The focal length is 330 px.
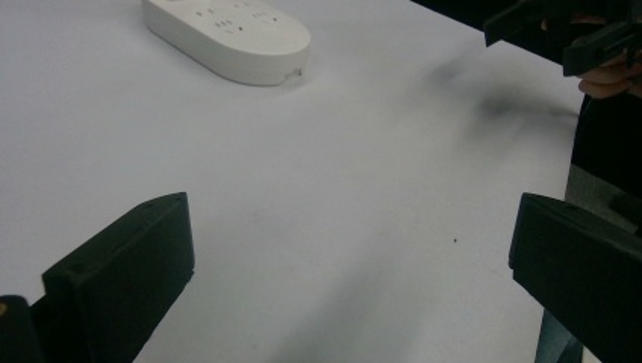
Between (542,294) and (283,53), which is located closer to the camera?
(542,294)

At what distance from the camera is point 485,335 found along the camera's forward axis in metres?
0.175

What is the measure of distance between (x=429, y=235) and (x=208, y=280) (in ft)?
0.452

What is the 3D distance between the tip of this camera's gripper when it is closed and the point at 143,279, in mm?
67

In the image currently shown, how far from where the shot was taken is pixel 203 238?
0.179 m

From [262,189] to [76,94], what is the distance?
0.506ft

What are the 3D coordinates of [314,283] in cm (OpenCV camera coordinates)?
(-0.4, 5.4, 17.5)

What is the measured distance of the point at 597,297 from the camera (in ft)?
0.218

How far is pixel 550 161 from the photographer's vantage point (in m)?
0.308

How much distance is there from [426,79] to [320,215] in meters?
0.241

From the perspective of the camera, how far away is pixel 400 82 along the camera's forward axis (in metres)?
0.348

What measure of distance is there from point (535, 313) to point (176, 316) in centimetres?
19.6

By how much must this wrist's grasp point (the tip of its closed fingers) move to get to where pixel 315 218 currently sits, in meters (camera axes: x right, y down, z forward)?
(-0.013, 0.015, 0.091)

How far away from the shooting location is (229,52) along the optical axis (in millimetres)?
263

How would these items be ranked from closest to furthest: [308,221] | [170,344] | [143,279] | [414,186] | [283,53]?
[143,279] → [170,344] → [308,221] → [414,186] → [283,53]

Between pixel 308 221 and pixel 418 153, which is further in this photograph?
pixel 418 153

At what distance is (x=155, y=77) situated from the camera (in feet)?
0.865

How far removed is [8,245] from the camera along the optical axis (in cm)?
15.5

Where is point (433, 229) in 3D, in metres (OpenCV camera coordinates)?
(0.075, 0.032, 0.219)

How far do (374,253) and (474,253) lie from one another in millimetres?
70

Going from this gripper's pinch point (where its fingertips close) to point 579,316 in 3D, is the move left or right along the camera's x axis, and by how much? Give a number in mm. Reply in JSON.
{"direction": "right", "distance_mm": 46}

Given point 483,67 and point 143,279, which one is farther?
point 483,67

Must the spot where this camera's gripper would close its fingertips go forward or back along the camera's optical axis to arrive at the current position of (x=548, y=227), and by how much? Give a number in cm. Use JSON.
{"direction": "back", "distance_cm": 3.8}

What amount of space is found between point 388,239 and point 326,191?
2.02 inches

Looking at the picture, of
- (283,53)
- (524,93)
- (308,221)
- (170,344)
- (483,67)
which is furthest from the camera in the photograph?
(483,67)

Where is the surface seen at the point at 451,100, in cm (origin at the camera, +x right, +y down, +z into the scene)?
(13.8, -8.6, 34.5)

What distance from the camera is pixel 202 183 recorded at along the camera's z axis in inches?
8.02
